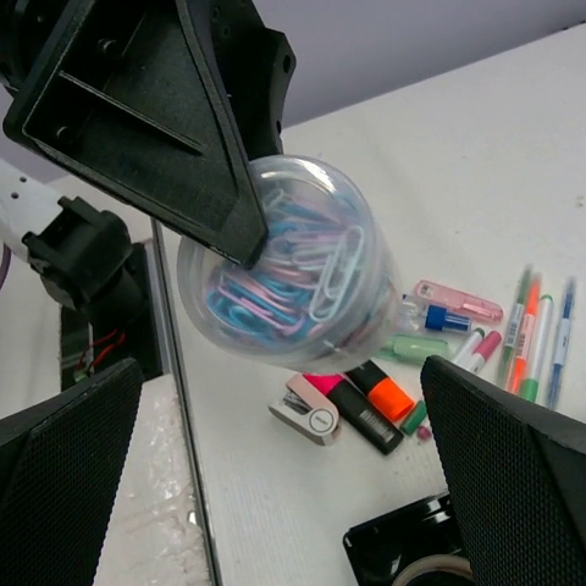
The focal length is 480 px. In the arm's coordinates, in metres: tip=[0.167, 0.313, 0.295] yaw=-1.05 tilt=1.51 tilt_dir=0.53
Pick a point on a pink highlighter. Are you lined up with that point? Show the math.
Pink highlighter: pixel (459, 302)
Where the gripper would land, going straight down: (281, 358)
Gap right in the image ≈ 0.113 m
Gap up in the image ≈ 0.199 m
Image right, in the arm's axes = (cos(yaw), sin(yaw)) = (cos(-1.05), sin(-1.05)) = (0.498, -0.867)
Image up, in the arm's axes = (-sin(yaw), cos(yaw)) = (0.867, 0.498)
Move = gap right × image right + gap up × image up = 0.113 × (0.498, -0.867) + 0.199 × (0.867, 0.498) = (0.229, 0.001) m
Goal = tip + move = (0.167, 0.313) + (0.229, 0.001) = (0.396, 0.314) m
Length of the move = √(0.229² + 0.001²) = 0.229 m
Lined up (within 0.02 m)? 0.229 ≥ 0.02, so no
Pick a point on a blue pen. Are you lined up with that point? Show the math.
Blue pen: pixel (564, 329)
Where the gripper would land, going straight down: (281, 358)
Gap right in the image ≈ 0.199 m
Gap up in the image ≈ 0.162 m
Image right, in the arm's axes = (cos(yaw), sin(yaw)) = (cos(-1.05), sin(-1.05)) = (0.498, -0.867)
Image up, in the arm's axes = (-sin(yaw), cos(yaw)) = (0.867, 0.498)
Move = gap right × image right + gap up × image up = 0.199 × (0.498, -0.867) + 0.162 × (0.867, 0.498) = (0.240, -0.092) m
Goal = tip + move = (0.167, 0.313) + (0.240, -0.092) = (0.407, 0.221) m
Length of the move = √(0.240² + (-0.092)²) = 0.257 m
Lined up (within 0.02 m)? 0.257 ≥ 0.02, so no
